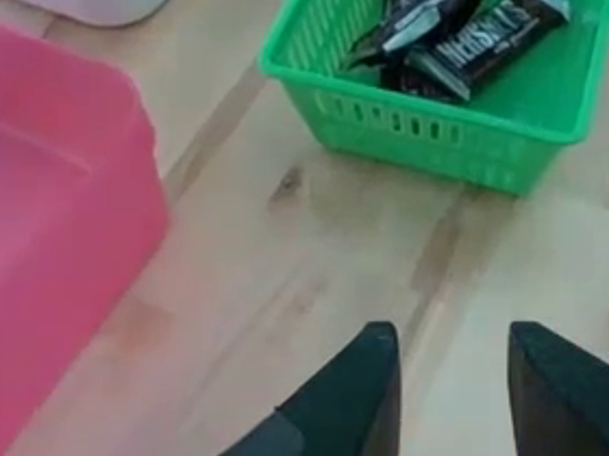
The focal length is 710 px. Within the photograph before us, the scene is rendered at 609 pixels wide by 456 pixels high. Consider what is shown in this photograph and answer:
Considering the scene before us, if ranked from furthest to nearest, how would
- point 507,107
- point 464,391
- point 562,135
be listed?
point 507,107, point 464,391, point 562,135

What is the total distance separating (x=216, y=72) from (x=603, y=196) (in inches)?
6.84

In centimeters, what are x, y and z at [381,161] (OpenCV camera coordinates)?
(3.2, -2.7, 28.1)

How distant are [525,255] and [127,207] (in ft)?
0.467

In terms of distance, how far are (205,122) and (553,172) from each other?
14.6cm

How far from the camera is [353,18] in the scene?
0.301 metres

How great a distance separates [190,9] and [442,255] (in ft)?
0.569

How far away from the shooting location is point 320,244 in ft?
0.882

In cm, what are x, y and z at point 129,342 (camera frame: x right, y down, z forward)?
(-6.1, 4.0, 25.9)

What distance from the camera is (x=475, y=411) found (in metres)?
0.230

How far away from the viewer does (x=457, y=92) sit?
0.279 m

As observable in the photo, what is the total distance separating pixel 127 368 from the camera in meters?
0.254

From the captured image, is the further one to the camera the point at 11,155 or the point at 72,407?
the point at 11,155

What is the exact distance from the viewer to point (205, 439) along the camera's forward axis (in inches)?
9.36

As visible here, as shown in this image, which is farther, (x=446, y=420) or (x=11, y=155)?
(x=11, y=155)

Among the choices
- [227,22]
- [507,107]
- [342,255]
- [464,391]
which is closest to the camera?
[464,391]

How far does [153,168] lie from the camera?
0.810 ft

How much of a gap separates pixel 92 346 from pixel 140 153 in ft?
0.244

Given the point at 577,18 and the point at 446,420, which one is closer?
the point at 446,420

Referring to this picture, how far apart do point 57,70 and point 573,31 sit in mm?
212

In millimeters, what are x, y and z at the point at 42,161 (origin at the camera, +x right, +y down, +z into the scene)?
(-106, -27, 303)

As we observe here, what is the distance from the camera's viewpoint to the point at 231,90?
312 millimetres

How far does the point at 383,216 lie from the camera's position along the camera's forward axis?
0.891ft
